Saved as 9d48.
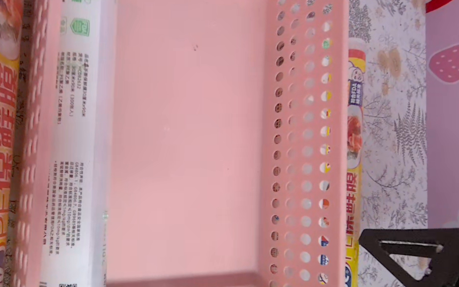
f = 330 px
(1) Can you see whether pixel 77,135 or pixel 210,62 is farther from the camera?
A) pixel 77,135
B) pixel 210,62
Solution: B
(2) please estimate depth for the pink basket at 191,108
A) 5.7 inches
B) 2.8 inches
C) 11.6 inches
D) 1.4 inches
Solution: C
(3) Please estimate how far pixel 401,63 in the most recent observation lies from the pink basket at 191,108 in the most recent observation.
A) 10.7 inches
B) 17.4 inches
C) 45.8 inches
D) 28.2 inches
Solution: B
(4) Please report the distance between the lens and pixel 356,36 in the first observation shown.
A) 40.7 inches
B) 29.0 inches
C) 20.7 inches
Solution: C
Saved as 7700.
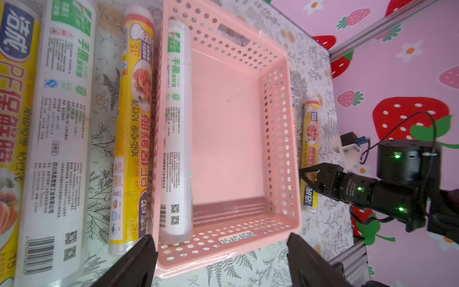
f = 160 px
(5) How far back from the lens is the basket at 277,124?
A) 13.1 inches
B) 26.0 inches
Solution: A
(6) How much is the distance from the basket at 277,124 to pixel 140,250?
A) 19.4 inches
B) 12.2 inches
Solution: B
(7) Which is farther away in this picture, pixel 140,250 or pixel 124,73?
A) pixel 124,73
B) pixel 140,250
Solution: A
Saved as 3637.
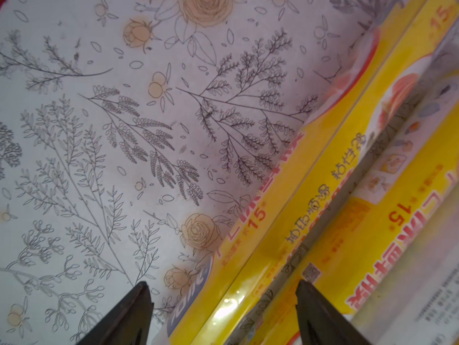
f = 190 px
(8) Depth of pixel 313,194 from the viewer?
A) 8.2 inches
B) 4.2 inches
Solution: B
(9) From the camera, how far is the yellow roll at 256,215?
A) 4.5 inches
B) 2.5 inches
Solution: A
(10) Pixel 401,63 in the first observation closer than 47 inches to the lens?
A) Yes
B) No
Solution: A
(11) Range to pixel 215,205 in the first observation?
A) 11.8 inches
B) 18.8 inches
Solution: A
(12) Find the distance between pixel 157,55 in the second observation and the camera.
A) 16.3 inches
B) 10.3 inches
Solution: B
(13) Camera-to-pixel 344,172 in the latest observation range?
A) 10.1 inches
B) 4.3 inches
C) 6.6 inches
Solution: B
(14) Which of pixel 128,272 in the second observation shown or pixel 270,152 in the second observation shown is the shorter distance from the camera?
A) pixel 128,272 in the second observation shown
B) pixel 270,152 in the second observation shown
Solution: A
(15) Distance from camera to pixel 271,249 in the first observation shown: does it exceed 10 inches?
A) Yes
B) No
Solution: A
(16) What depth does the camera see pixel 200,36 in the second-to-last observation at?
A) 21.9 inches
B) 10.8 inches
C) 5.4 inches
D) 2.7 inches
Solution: B
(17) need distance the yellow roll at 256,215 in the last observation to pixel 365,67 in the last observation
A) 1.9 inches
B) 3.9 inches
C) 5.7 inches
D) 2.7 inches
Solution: B
